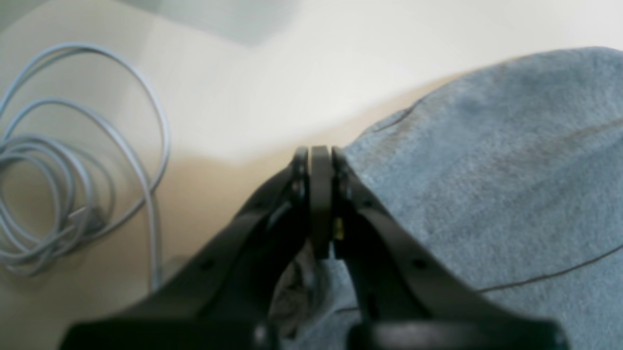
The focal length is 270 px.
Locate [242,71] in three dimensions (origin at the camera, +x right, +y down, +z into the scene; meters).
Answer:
(-0.057, -0.081, 0.201)

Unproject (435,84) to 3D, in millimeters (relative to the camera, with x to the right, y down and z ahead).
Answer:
(91, -72, 203)

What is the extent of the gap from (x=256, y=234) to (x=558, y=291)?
0.238 metres

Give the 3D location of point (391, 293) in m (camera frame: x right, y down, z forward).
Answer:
(0.018, 0.028, 0.064)

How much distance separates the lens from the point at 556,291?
19.2 centimetres

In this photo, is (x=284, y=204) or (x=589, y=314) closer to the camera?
(x=284, y=204)

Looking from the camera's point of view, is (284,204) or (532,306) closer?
(284,204)

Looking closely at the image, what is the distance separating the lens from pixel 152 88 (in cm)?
19.9

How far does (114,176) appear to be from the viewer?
0.193 meters

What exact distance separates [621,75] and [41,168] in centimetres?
42.7

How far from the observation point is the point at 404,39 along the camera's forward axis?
0.205m

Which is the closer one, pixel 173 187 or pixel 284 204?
pixel 284 204

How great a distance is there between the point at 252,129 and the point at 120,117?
99mm

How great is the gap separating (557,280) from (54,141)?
385 millimetres

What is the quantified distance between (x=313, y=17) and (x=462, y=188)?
0.561 feet

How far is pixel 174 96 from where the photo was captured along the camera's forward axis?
0.199m

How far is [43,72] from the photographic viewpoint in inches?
7.85

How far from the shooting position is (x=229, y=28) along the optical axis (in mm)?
204

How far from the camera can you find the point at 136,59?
20.0 centimetres

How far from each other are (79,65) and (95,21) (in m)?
0.038

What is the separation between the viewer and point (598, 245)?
19.3cm
